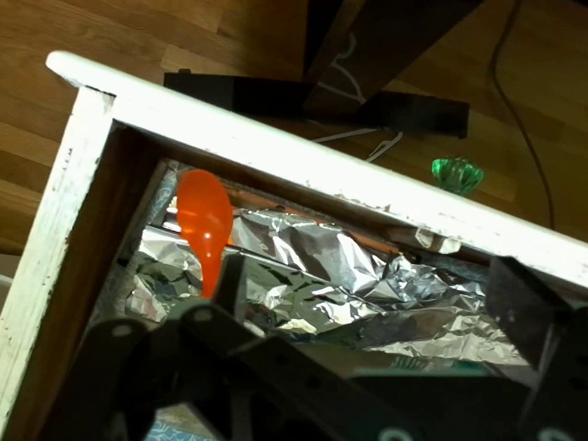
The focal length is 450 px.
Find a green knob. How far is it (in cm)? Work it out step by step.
Pixel: (456, 175)
Opposite edges: (431, 166), (479, 183)
Size in the image = sqrt((479 - 431)^2 + (183 - 166)^2) = 51 px
Physical size: about 3.0 cm
Depth = focal length * physical size / size in the image = 450 * 3.0 / 51 = 26.5 cm
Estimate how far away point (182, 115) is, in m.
0.22
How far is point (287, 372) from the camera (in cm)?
8.7
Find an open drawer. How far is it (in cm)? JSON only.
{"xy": [277, 147], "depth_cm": 22.6}
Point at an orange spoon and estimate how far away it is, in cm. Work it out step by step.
Pixel: (203, 211)
Opposite edges: (180, 233), (230, 233)
Size in the image = 230 - 180 = 50 px
Physical size: about 3.0 cm
Depth = focal length * physical size / size in the image = 450 * 3.0 / 50 = 27.0 cm
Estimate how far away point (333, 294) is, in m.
0.29
